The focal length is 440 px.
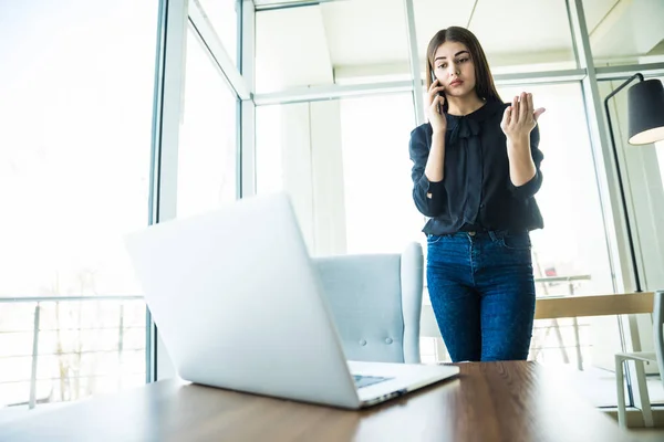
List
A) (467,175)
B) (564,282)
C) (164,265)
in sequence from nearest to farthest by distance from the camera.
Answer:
(164,265) → (467,175) → (564,282)

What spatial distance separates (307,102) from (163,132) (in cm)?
158

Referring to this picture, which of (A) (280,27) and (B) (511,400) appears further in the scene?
(A) (280,27)

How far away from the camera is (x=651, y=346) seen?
282 cm

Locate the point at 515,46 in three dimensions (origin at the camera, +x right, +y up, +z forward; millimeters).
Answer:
(1347, 1281, 3244)

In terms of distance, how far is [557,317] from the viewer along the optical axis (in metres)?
2.34

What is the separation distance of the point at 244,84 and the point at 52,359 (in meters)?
2.09

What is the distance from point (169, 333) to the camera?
63cm

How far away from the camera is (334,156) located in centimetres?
328

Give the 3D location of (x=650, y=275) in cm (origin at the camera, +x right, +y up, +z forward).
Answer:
(209, -36, 290)

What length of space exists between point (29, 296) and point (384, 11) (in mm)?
3031

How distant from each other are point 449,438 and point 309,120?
10.3 feet

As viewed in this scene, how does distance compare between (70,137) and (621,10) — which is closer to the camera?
(70,137)

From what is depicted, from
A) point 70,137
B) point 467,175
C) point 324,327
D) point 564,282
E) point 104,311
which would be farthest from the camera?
point 564,282

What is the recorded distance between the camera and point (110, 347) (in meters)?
2.35

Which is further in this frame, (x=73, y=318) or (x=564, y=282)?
(x=564, y=282)

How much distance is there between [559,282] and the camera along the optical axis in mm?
3029

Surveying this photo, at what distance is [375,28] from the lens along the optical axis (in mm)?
3428

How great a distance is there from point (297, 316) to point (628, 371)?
3.19 meters

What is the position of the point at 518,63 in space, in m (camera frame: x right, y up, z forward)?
(1.36, 1.15, 3.21)

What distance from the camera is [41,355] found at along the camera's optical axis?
2.43 metres

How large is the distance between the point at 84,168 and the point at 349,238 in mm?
1803

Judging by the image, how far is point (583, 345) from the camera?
3.09 metres
